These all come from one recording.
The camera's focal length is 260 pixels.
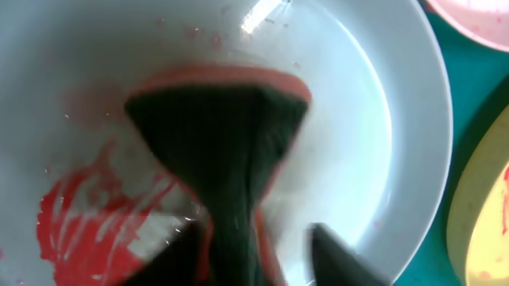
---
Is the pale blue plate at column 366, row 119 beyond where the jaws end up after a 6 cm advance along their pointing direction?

nope

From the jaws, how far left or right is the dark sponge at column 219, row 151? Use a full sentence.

Seen from the wrist camera, the dark sponge at column 219, row 151 is offset from the fingertips by 0.9 cm left.

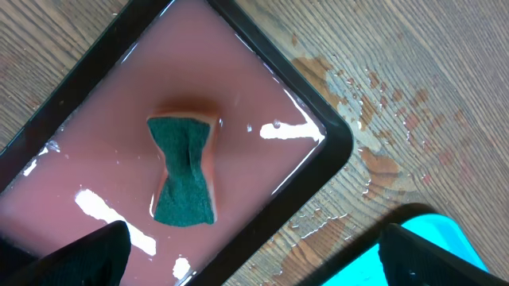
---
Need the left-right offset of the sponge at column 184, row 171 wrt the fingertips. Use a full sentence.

Laterally, the sponge at column 184, row 171 lies away from the gripper tips by 5.3 cm left.

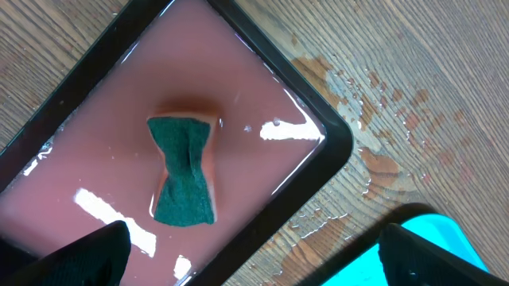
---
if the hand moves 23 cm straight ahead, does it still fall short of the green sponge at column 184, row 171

nope

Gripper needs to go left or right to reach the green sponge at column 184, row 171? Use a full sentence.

The green sponge at column 184, row 171 is positioned to the gripper's left.

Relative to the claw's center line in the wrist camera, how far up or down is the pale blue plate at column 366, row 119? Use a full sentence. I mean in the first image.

According to the wrist camera, the pale blue plate at column 366, row 119 sits relative to the claw's center line at 3.6 cm up.

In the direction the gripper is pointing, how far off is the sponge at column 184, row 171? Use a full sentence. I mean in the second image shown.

The forward offset of the sponge at column 184, row 171 from the gripper's fingertips along the tool axis is 9.8 cm.

